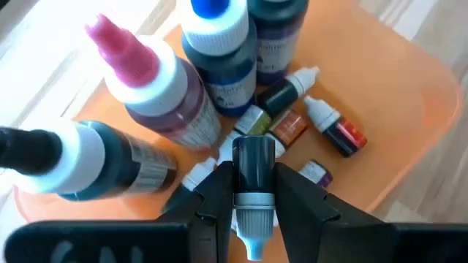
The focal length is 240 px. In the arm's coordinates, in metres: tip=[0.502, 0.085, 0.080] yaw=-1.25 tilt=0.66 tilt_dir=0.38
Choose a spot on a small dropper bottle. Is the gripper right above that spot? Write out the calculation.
Small dropper bottle: at (253, 175)
Where the gripper would land: (257, 175)
Gap right in the picture ≈ -0.003 m
Gap up in the picture ≈ -0.002 m
Picture right, in the arm's axes = (cos(yaw), sin(yaw)) = (cos(-1.25), sin(-1.25)) = (0.315, -0.949)
Picture up, in the arm's axes = (-sin(yaw), cos(yaw)) = (0.949, 0.315)
Move = gap right * picture right + gap up * picture up = -0.003 * (0.315, -0.949) + (-0.002) * (0.949, 0.315) = (-0.003, 0.002) m
Target = tip + move = (0.502, 0.085) + (-0.003, 0.002) = (0.499, 0.087) m
Distance to move = sqrt((-0.003)^2 + 0.002^2) = 0.004 m
Lined up (within 0.02 m)? 0.004 < 0.02, so yes
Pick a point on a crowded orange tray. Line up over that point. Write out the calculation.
Crowded orange tray: at (409, 109)
Where the gripper would land: (257, 175)
Gap right in the picture ≈ 0.112 m
Gap up in the picture ≈ 0.052 m
Picture right, in the arm's axes = (cos(yaw), sin(yaw)) = (cos(-1.25), sin(-1.25)) = (0.315, -0.949)
Picture up, in the arm's axes = (-sin(yaw), cos(yaw)) = (0.949, 0.315)
Move = gap right * picture right + gap up * picture up = 0.112 * (0.315, -0.949) + 0.052 * (0.949, 0.315) = (0.085, -0.090) m
Target = tip + move = (0.502, 0.085) + (0.085, -0.090) = (0.587, -0.005) m
Distance to move = sqrt(0.085^2 + (-0.090)^2) = 0.124 m
Lined up before moving (within 0.02 m)? 0.124 >= 0.02, so no
